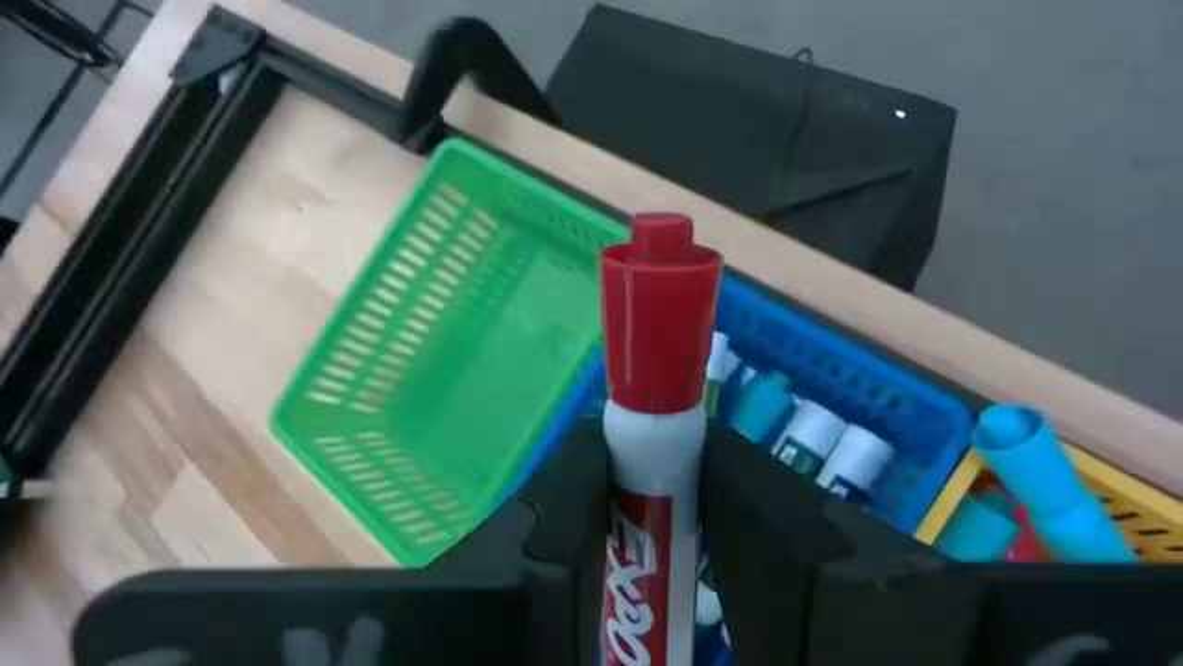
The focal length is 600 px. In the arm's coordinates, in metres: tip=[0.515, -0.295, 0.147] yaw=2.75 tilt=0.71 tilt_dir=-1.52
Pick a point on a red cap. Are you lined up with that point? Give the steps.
Red cap: at (660, 322)
Where the gripper would land if lowered straight down: (652, 438)
Offset right in the image ≈ 0.009 m
Offset up in the image ≈ 0.012 m
Image right, in the arm's axes = (cos(yaw), sin(yaw)) = (cos(2.75), sin(2.75)) = (-0.924, 0.382)
Image up, in the arm's axes = (-sin(yaw), cos(yaw)) = (-0.382, -0.924)
Move = offset right × image right + offset up × image up = 0.009 × (-0.924, 0.382) + 0.012 × (-0.382, -0.924) = (-0.013, -0.008) m
Target = tip + move = (0.515, -0.295) + (-0.013, -0.008) = (0.502, -0.303) m
Distance to move = √((-0.013)² + (-0.008)²) = 0.015 m
Lined up (within 0.02 m)? 0.015 < 0.02, so yes
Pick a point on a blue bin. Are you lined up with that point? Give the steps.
Blue bin: at (832, 435)
Where the gripper would land if lowered straight down: (652, 438)
Offset right in the image ≈ 0.033 m
Offset up in the image ≈ 0.012 m
Image right, in the arm's axes = (cos(yaw), sin(yaw)) = (cos(2.75), sin(2.75)) = (-0.924, 0.382)
Image up, in the arm's axes = (-sin(yaw), cos(yaw)) = (-0.382, -0.924)
Move = offset right × image right + offset up × image up = 0.033 × (-0.924, 0.382) + 0.012 × (-0.382, -0.924) = (-0.035, 0.002) m
Target = tip + move = (0.515, -0.295) + (-0.035, 0.002) = (0.480, -0.293) m
Distance to move = √((-0.035)² + 0.002²) = 0.035 m
Lined up (within 0.02 m)? 0.035 ≥ 0.02, so no
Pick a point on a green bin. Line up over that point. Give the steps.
Green bin: at (435, 352)
Where the gripper would land if lowered straight down: (652, 438)
Offset right in the image ≈ -0.150 m
Offset up in the image ≈ 0.061 m
Image right, in the arm's axes = (cos(yaw), sin(yaw)) = (cos(2.75), sin(2.75)) = (-0.924, 0.382)
Image up, in the arm's axes = (-sin(yaw), cos(yaw)) = (-0.382, -0.924)
Move = offset right × image right + offset up × image up = -0.150 × (-0.924, 0.382) + 0.061 × (-0.382, -0.924) = (0.115, -0.114) m
Target = tip + move = (0.515, -0.295) + (0.115, -0.114) = (0.630, -0.409) m
Distance to move = √(0.115² + (-0.114)²) = 0.162 m
Lined up before moving (within 0.02 m)? 0.162 ≥ 0.02, so no
